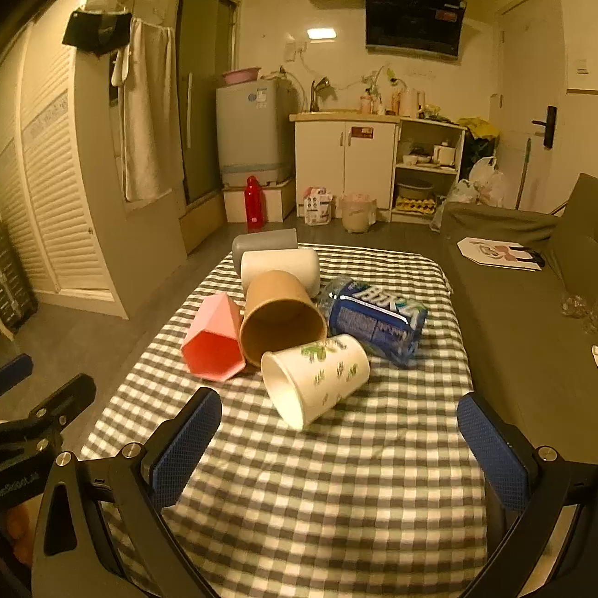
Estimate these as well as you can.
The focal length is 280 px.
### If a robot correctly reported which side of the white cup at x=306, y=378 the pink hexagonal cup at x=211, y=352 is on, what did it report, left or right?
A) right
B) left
B

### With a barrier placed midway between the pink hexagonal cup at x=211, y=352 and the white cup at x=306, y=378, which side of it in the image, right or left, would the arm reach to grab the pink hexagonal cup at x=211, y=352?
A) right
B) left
B

